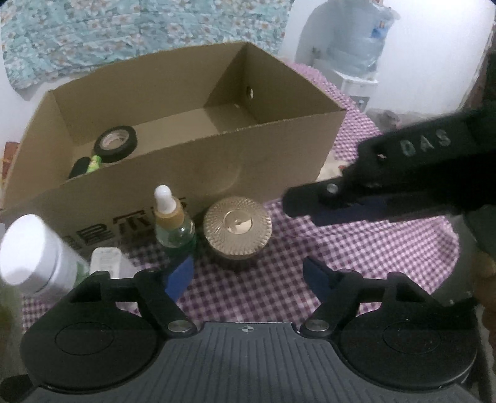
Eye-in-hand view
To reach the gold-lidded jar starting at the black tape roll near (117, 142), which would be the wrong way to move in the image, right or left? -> Left.
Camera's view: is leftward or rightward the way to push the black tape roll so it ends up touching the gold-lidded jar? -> Rightward.
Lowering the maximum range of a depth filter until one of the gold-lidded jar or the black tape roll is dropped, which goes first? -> The black tape roll.
